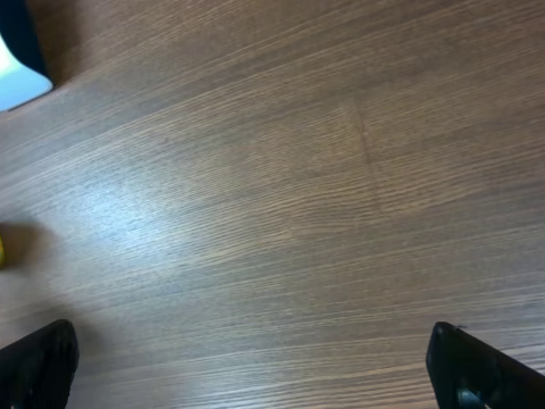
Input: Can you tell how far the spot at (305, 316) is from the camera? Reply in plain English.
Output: The spot at (305, 316) is at a depth of 32 cm.
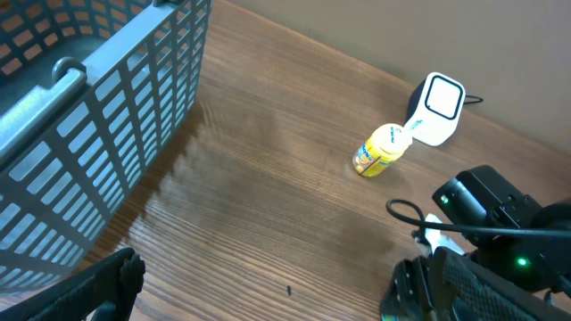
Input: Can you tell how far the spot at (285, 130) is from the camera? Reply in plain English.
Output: The spot at (285, 130) is at a depth of 53 cm.
